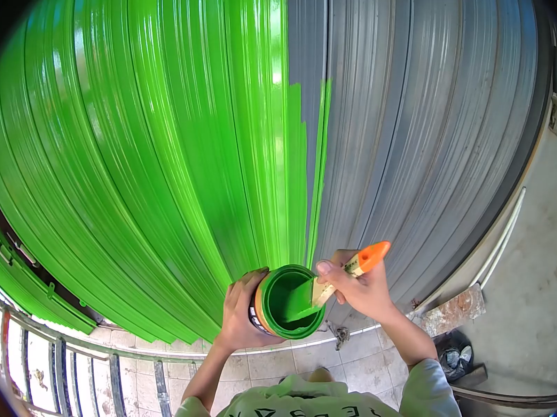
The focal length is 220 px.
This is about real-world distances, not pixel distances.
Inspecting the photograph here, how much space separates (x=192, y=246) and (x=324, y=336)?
1083 mm

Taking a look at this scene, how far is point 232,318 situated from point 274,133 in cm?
29.6

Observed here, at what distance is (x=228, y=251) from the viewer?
1.740ft

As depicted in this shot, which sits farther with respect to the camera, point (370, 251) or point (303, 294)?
point (303, 294)

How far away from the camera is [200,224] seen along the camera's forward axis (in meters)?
0.54

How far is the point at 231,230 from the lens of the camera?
0.50m

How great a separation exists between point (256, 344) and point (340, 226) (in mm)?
360

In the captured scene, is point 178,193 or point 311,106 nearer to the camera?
point 311,106

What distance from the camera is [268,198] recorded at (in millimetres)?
450

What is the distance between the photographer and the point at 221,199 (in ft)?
1.43

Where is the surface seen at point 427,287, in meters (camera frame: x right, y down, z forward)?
(0.983, 0.522, 1.095)

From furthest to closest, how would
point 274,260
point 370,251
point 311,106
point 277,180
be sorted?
point 274,260 > point 277,180 > point 311,106 > point 370,251

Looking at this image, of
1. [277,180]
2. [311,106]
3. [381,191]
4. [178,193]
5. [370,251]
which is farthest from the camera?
[381,191]

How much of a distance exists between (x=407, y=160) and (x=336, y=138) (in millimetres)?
192

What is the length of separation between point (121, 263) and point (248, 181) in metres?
0.47

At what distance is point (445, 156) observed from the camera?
1.446 feet

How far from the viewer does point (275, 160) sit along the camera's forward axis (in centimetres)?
37.3

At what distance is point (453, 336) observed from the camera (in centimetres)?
97.8

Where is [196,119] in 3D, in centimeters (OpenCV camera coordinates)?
(-13.3, -14.4, 30.7)

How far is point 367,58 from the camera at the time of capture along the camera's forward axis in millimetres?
265

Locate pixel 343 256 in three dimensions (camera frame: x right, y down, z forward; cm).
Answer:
(6.9, 5.1, 22.0)

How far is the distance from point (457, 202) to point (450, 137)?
0.30 metres
